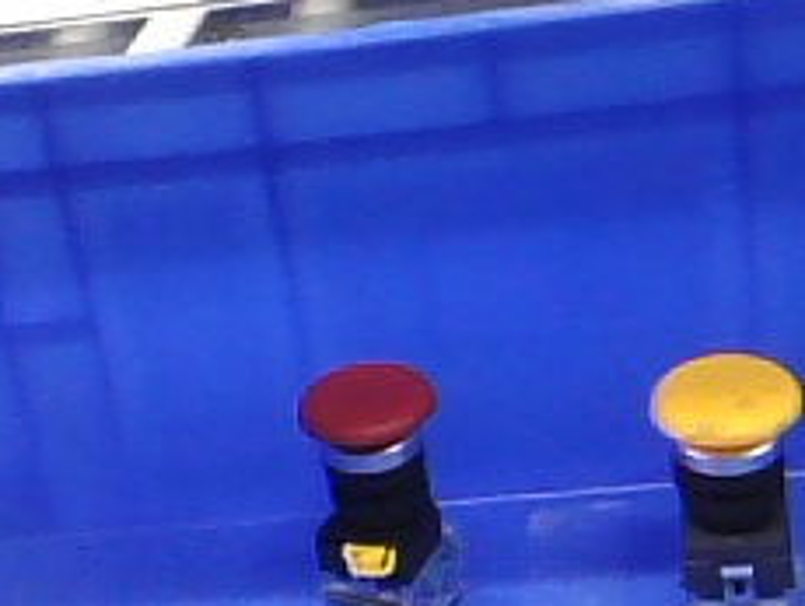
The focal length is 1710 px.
To pick up the yellow button at pixel 729,401, how wide is it across?
Answer:
3.8cm
How much distance lies between the yellow button at pixel 729,401 and the red button at pixel 365,408, point to point?
Answer:
9.8cm
